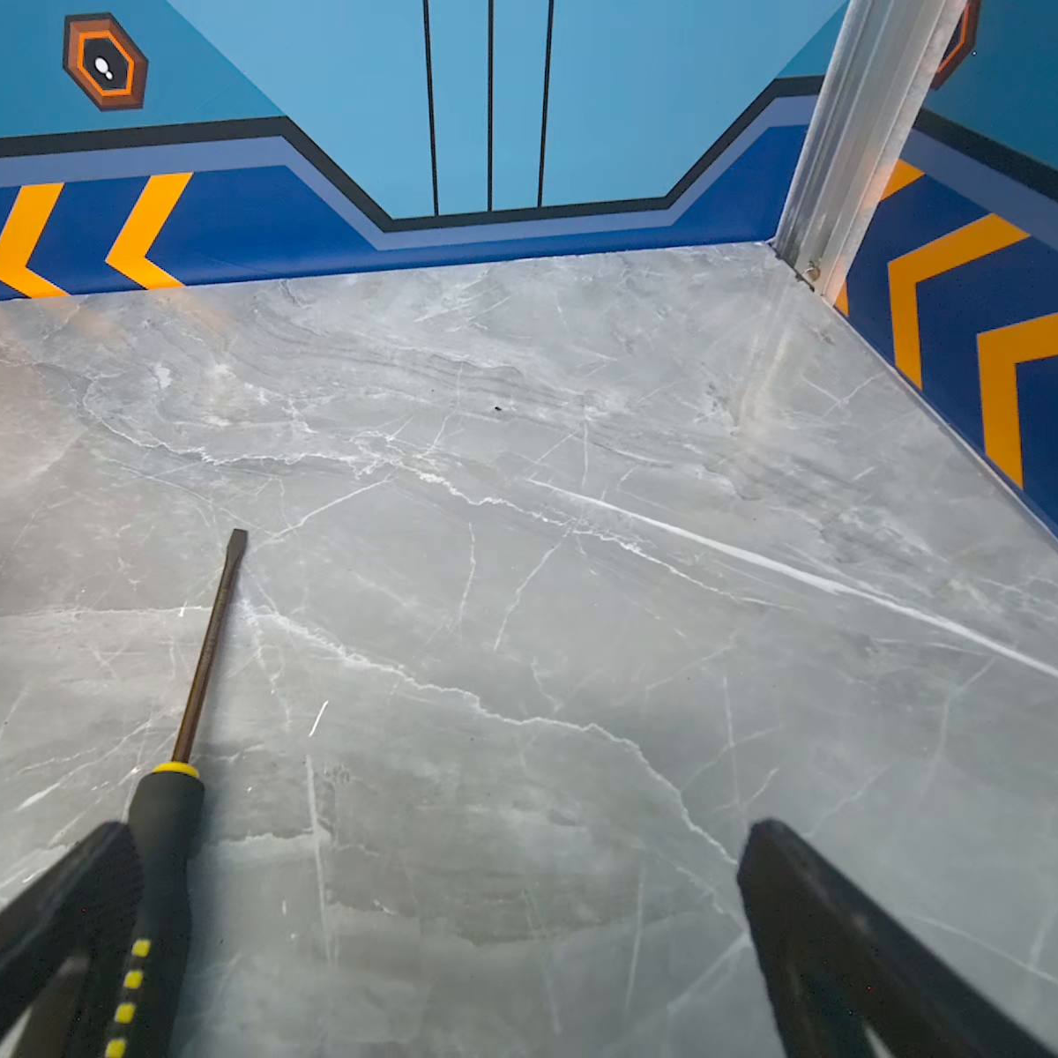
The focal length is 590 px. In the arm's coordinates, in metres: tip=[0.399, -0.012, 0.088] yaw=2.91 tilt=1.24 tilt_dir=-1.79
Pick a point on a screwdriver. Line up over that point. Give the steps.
Screwdriver: pixel (166, 806)
Going straight down, the gripper lands at: (471, 965)
Error right in the picture ≈ -0.082 m
Error up in the picture ≈ 0.030 m
Picture right, in the arm's axes = (cos(yaw), sin(yaw)) = (cos(2.91), sin(2.91)) = (-0.973, 0.230)
Picture up, in the arm's axes = (-sin(yaw), cos(yaw)) = (-0.230, -0.973)
Move = error right * picture right + error up * picture up = -0.082 * (-0.973, 0.230) + 0.030 * (-0.230, -0.973) = (0.073, -0.048) m
New position = tip + move = (0.399, -0.012) + (0.073, -0.048) = (0.472, -0.060) m
Distance to move = sqrt(0.073^2 + (-0.048)^2) = 0.087 m
Lined up before moving (within 0.02 m)? 0.087 >= 0.02, so no
